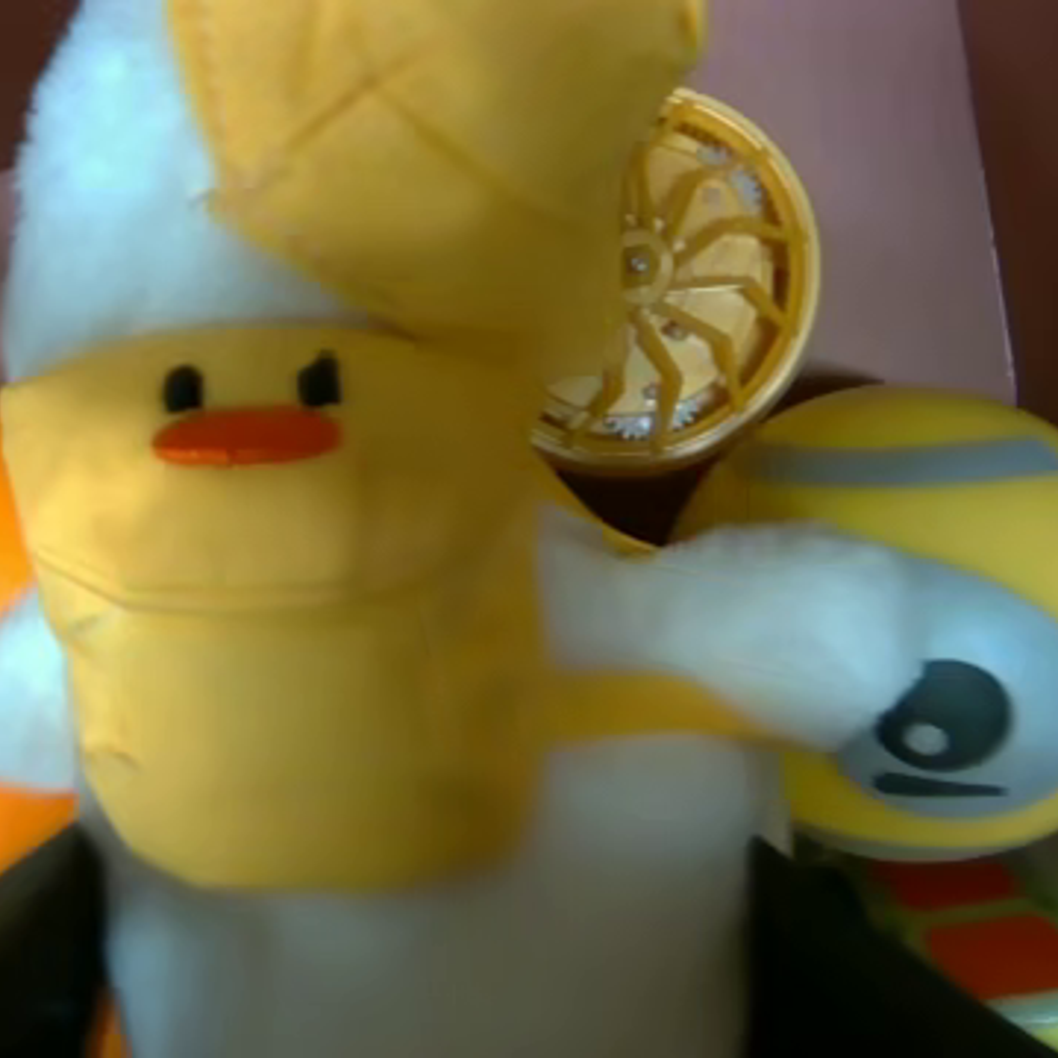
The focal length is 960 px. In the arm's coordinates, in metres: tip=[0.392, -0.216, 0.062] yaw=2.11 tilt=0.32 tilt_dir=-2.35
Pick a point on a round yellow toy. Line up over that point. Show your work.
Round yellow toy: pixel (933, 471)
Going straight down, the gripper lands at: (409, 869)
Gap right in the picture ≈ 0.059 m
Gap up in the picture ≈ 0.039 m
Picture right, in the arm's axes = (cos(yaw), sin(yaw)) = (cos(2.11), sin(2.11)) = (-0.513, 0.858)
Picture up, in the arm's axes = (-sin(yaw), cos(yaw)) = (-0.858, -0.513)
Move = gap right * picture right + gap up * picture up = 0.059 * (-0.513, 0.858) + 0.039 * (-0.858, -0.513) = (-0.064, 0.031) m
Goal = tip + move = (0.392, -0.216) + (-0.064, 0.031) = (0.328, -0.185) m
Distance to move = sqrt((-0.064)^2 + 0.031^2) = 0.071 m
Lined up before the move (within 0.02 m)? 0.071 >= 0.02, so no
